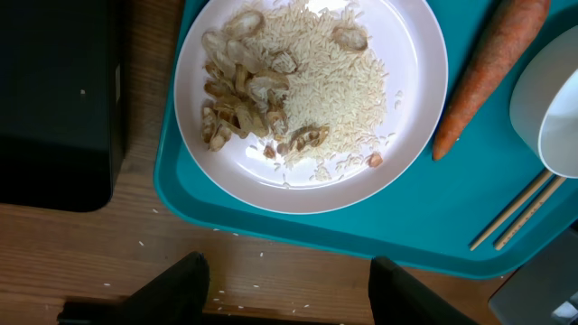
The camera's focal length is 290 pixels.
- Would a small rightward shift of the gripper, as seen by the wrist camera, take it away from or toward the white cup @ <545, 96>?
A. away from
B. toward
- B.
- If every pixel's y were replaced by height minus y, which side would the orange carrot @ <517, 23> land on, left or right?
A. right
B. left
- A.
